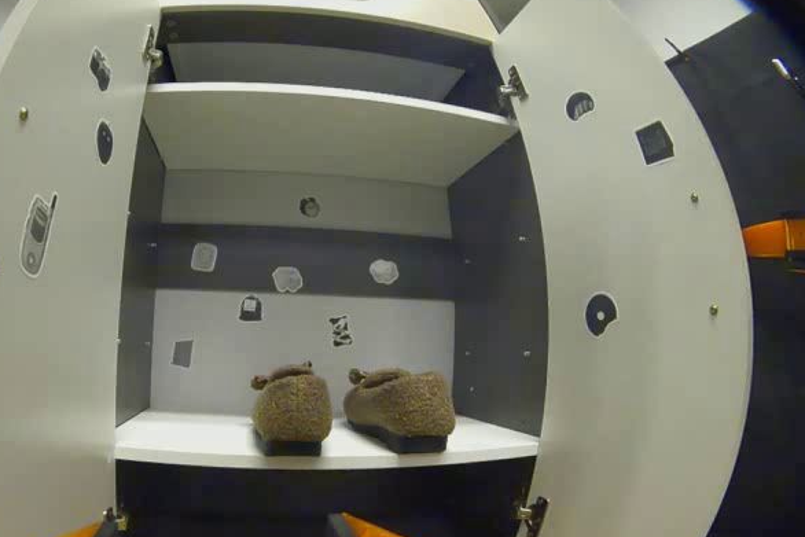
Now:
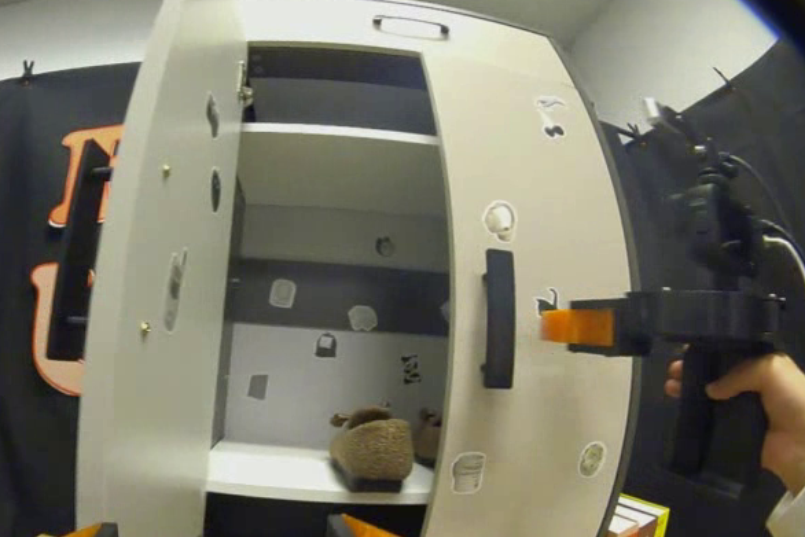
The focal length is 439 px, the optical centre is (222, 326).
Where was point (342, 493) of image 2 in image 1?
[259, 458]
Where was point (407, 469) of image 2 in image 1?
[323, 429]
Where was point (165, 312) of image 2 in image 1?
[25, 254]
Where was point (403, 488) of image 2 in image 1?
[322, 451]
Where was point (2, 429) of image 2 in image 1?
out of view
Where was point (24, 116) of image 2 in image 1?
out of view
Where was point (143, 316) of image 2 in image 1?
out of view
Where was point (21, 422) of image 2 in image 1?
out of view
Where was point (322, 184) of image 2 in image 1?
[238, 146]
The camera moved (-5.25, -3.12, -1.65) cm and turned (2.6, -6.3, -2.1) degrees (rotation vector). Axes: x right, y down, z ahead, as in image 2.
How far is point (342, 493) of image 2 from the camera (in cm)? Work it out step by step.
Same point in image 1: (259, 458)
Lens distortion: too large to triangulate
Depth by eye ≈ 44.4 cm
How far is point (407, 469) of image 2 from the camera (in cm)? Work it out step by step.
Same point in image 1: (323, 429)
Lens distortion: too large to triangulate
Depth by eye ≈ 42.3 cm
